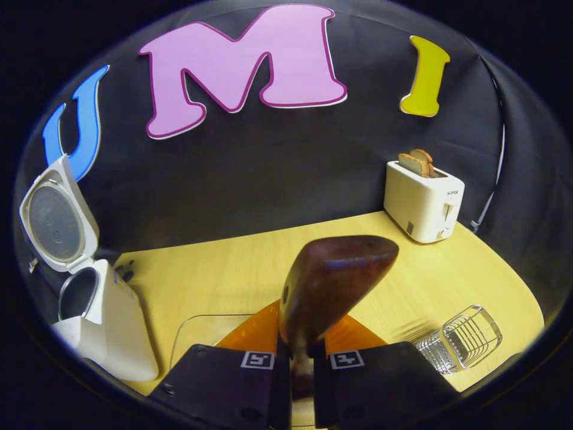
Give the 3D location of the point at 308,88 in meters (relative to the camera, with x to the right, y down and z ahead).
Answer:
(0.034, -0.240, 0.253)

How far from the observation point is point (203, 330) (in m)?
0.255

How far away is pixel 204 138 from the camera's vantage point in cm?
29.5

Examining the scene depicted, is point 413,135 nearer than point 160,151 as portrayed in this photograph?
No

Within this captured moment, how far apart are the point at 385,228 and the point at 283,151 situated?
0.326 metres

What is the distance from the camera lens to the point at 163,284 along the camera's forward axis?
37.4cm

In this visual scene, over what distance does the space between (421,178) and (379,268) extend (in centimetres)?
38.5

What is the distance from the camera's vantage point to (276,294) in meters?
0.324

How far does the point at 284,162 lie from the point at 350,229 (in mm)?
250

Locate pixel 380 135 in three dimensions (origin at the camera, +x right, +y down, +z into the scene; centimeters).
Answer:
(21.0, -20.5, 36.3)

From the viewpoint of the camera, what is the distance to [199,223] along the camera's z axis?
45.1 cm

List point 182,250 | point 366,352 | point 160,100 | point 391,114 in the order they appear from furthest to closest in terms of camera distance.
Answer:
1. point 182,250
2. point 391,114
3. point 160,100
4. point 366,352

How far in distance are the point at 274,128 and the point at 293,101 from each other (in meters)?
0.067

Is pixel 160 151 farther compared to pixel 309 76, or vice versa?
pixel 160 151

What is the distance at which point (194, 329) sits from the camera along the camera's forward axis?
25.8cm

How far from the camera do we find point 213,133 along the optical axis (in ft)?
0.961

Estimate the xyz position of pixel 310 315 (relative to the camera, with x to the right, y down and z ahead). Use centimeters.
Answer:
(0.9, 4.1, 6.1)

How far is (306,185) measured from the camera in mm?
426

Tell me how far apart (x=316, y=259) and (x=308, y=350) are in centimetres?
6.2

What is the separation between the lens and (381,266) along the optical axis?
0.187 feet

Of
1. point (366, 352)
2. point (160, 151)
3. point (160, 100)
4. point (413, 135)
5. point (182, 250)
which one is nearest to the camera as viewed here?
point (366, 352)

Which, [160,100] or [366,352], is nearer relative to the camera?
[366,352]

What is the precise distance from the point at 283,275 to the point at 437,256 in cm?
34.1
